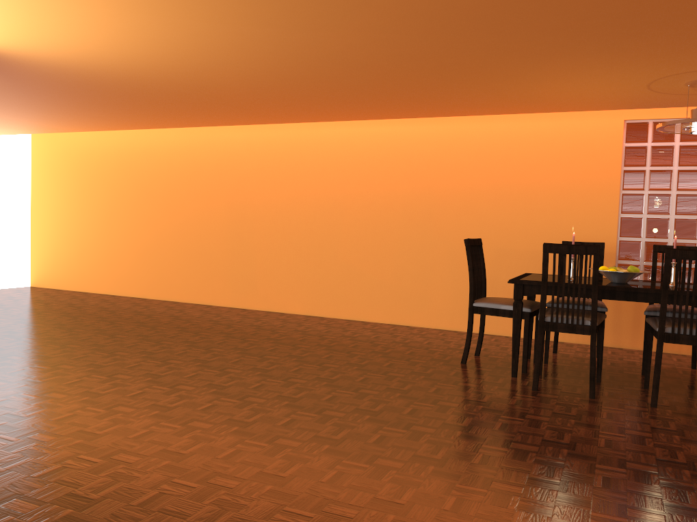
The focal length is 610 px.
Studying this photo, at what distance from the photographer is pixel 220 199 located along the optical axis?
6036mm

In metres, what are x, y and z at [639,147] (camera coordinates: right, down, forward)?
(2.16, -0.85, 4.51)

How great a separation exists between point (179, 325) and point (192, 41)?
103 inches

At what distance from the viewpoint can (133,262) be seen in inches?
257

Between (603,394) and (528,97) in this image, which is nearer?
(603,394)

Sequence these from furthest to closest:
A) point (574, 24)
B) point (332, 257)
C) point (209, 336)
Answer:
1. point (332, 257)
2. point (209, 336)
3. point (574, 24)

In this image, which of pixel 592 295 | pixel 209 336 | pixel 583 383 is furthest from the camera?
pixel 209 336

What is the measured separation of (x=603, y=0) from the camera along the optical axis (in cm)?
223

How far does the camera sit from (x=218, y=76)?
3619 mm

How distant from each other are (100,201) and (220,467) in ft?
17.4

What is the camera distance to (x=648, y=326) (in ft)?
11.1

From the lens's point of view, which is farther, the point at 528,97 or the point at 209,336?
the point at 209,336

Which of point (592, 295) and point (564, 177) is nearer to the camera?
point (592, 295)

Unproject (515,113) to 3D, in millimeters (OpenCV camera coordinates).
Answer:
(1218, -1076, 4430)

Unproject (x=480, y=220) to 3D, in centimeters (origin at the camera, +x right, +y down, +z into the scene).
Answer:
(109, -33, 499)

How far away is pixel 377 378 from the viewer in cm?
342

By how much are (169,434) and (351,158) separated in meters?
3.51

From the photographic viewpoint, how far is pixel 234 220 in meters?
5.98

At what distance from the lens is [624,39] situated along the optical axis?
8.73 ft

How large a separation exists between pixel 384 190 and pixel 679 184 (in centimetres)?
228

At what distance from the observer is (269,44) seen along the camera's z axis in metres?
2.93

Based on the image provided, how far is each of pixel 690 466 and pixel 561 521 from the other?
2.63 feet

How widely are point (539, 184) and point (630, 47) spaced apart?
2065mm
